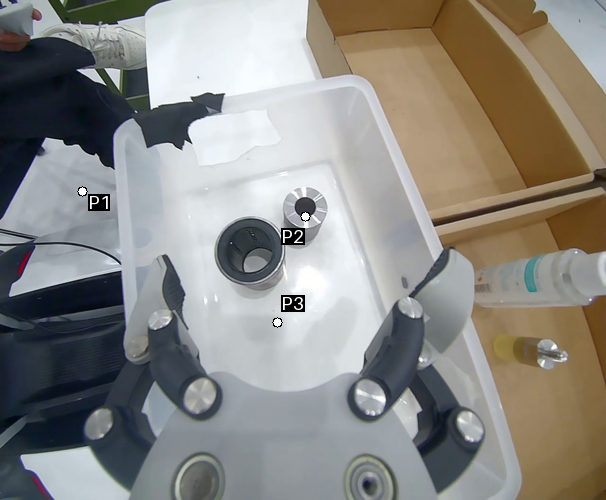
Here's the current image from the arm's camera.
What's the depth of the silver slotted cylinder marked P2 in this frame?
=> 0.194 m
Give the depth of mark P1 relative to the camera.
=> 0.845 m
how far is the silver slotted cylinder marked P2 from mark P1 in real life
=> 1.085 m
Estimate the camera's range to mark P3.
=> 0.217 m
